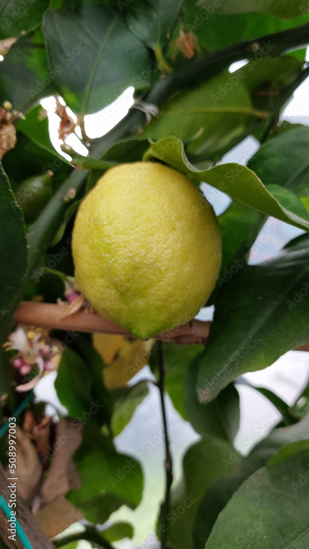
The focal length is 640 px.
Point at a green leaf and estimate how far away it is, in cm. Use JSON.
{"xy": [204, 116], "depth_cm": 36.6}
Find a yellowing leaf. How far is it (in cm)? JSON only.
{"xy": [121, 357], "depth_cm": 43.4}
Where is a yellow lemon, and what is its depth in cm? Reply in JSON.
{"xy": [146, 247], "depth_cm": 27.4}
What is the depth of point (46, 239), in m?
0.316
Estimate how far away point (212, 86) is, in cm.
35.3
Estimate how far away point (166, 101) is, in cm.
35.1
